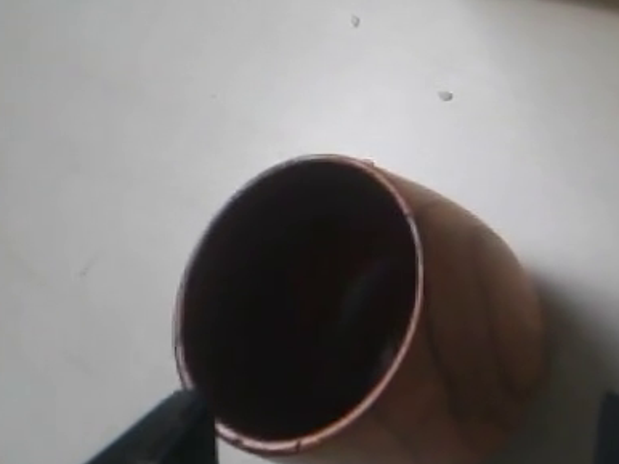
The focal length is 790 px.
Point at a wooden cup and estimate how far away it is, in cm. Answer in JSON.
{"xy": [360, 325], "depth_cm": 23.5}
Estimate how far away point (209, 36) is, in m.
0.343
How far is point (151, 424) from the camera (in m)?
0.102
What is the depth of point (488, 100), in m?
0.260
